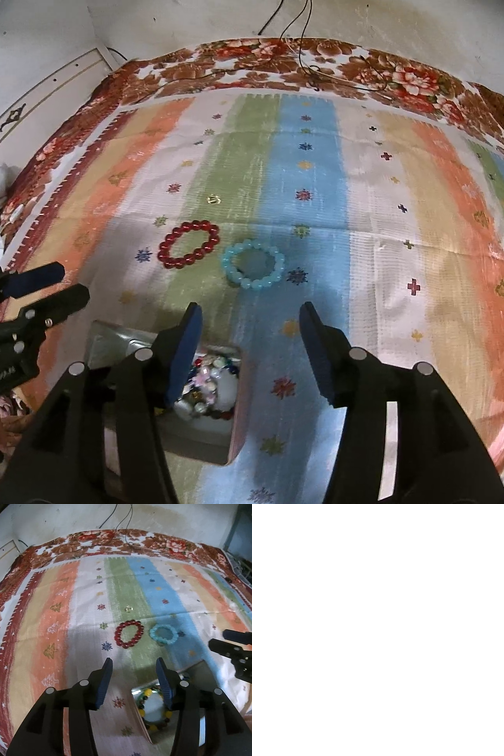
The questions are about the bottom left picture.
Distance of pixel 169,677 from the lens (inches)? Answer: Somewhere near 3.3 in.
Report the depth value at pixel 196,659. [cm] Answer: The camera is 24.1 cm from pixel 196,659.
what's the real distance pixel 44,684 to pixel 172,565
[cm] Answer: Close to 69.3 cm.
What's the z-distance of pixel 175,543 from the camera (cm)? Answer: About 67.3 cm from the camera.
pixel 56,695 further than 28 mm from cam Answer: Yes.
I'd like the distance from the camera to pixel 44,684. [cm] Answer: Roughly 18.0 cm from the viewpoint.
